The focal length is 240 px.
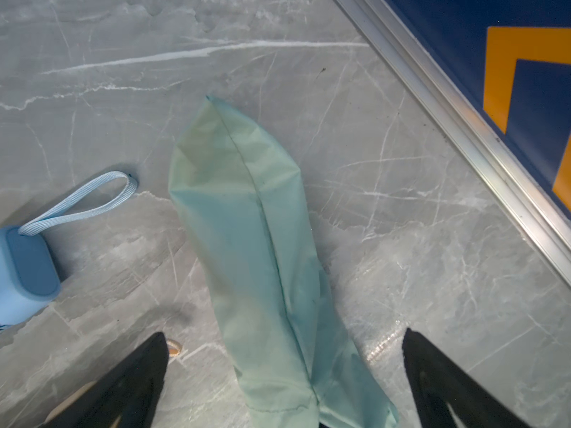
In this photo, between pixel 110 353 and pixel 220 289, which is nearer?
pixel 220 289

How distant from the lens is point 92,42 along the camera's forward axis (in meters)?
0.17

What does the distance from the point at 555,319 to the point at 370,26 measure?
21.8cm

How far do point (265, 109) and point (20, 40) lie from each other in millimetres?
190

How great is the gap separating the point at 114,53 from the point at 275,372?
221 mm

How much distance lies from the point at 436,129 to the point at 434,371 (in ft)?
0.47

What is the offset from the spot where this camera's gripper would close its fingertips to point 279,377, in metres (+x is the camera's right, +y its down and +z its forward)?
(-0.004, 0.021, 0.016)

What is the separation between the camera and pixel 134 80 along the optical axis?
0.17 meters

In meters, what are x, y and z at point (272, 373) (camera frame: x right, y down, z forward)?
(-0.006, 0.069, 0.112)

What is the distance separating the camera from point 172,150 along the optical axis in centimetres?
16.8

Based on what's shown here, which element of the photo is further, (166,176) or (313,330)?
(166,176)

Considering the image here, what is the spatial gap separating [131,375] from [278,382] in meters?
0.06

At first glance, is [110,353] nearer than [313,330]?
No

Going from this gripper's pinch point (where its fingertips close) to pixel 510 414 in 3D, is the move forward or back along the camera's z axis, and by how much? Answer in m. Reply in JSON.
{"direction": "back", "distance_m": 0.037}

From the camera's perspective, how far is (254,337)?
0.371ft

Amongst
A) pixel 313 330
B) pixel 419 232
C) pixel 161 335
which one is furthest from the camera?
pixel 419 232

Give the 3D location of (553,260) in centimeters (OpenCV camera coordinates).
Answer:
(17.5, 2.9, 15.6)

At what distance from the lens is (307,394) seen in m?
0.11

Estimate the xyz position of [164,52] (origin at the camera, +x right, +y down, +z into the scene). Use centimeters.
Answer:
(-8.6, -10.8, 17.0)

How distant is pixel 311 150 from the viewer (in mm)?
163

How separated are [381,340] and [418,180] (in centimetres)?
10.1

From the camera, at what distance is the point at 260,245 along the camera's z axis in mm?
116

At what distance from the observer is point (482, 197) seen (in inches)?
6.24

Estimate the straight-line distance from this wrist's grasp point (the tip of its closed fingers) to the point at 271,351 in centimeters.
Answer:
1.9

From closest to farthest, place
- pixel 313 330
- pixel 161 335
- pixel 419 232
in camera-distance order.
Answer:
1. pixel 161 335
2. pixel 313 330
3. pixel 419 232

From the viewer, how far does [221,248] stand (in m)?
0.12

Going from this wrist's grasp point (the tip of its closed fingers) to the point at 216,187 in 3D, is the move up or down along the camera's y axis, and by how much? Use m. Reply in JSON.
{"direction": "up", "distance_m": 0.062}
